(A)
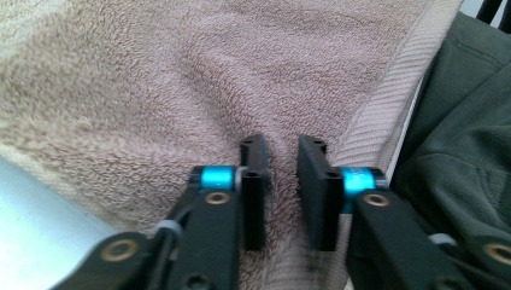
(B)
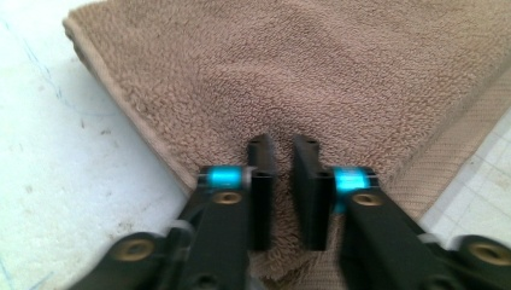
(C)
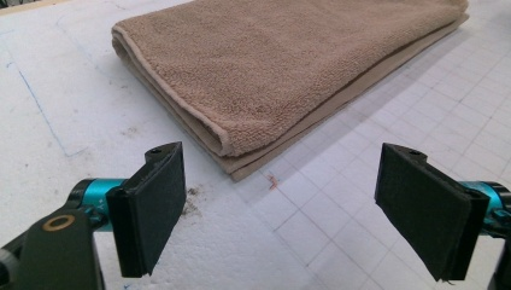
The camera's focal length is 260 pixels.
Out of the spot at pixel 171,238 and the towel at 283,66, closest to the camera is the spot at pixel 171,238.
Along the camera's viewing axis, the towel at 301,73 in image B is 13.9 centimetres out.
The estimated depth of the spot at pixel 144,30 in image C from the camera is 22.3 centimetres.
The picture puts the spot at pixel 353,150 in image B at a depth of 10.5 centimetres.
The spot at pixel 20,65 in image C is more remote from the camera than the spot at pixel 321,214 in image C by 8.5 centimetres.
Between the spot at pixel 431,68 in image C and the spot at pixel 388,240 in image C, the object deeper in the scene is the spot at pixel 431,68 in image C.
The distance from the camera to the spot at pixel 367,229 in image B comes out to 6.0 centimetres.
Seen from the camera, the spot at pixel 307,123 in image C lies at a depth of 19.0 centimetres.
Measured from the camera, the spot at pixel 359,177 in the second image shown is 7.8 centimetres away.
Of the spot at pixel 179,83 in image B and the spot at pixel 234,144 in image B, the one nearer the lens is the spot at pixel 234,144 in image B.
